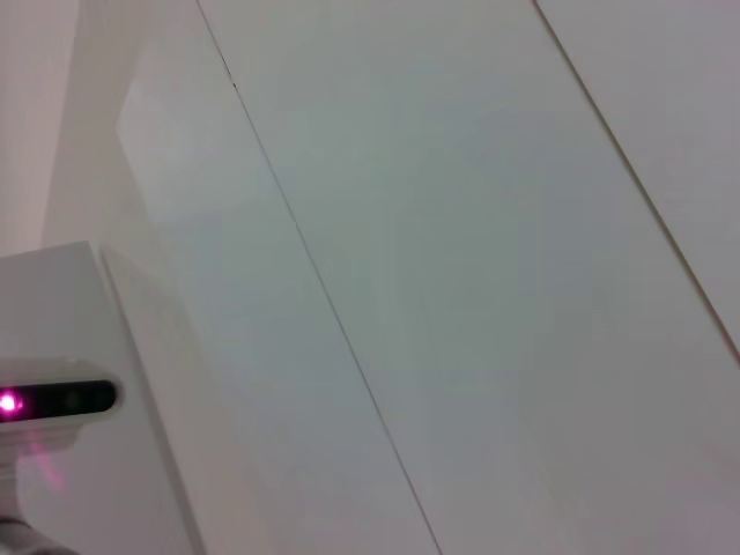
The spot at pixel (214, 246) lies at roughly 83.3 cm from the camera.
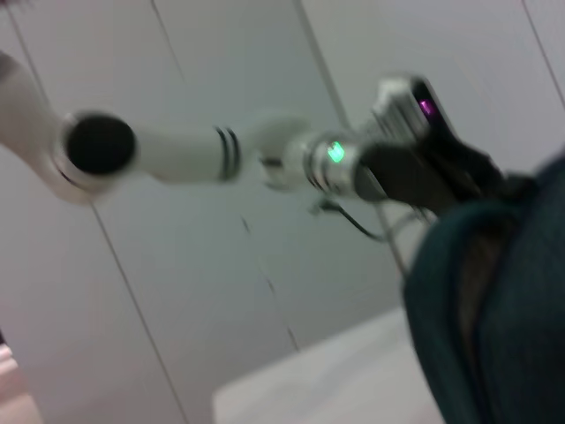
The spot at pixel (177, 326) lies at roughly 133.7 cm from the camera.
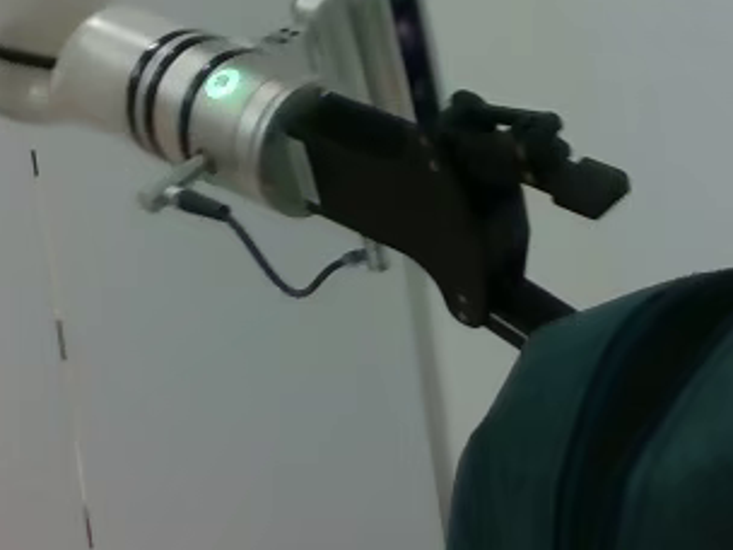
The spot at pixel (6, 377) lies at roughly 126.5 cm from the camera.
